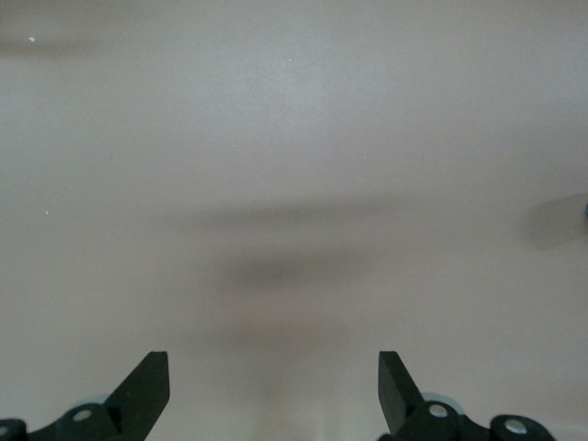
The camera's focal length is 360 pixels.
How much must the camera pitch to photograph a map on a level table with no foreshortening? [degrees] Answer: 15
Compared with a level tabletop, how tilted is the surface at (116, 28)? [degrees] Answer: 0
